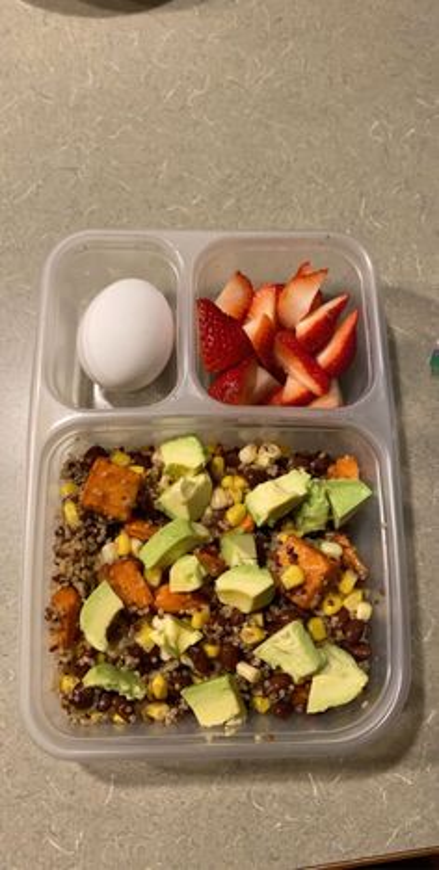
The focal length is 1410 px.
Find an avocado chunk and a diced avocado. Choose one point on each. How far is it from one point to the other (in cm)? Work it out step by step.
Avocado chunk: pixel (99, 614), depth: about 62.8 cm
Diced avocado: pixel (335, 681), depth: about 62.5 cm
Gap in the image plane: about 10.9 cm
Depth gap = 62.8 - 62.5 = 0.3 cm
Distance = sqrt(gap in the image plane^2 + depth gap^2) = sqrt(10.9^2 + 0.3^2) = 10.9 cm
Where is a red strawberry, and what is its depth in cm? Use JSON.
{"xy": [220, 337], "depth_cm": 66.6}
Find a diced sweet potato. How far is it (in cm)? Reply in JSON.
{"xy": [311, 573], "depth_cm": 63.5}
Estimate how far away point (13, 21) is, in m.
0.76
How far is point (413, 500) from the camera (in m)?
0.67
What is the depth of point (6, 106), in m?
0.74
